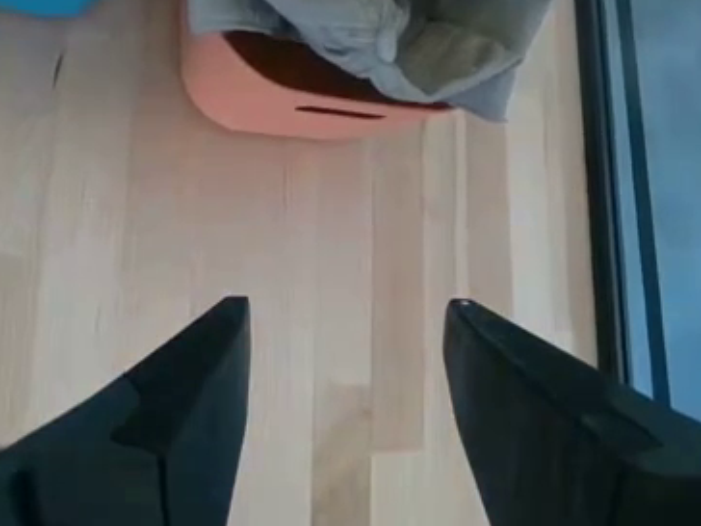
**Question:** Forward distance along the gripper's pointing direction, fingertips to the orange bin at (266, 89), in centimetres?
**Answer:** Something like 26.3 centimetres.

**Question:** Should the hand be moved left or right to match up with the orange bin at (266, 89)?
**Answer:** Left, as far as I can tell.

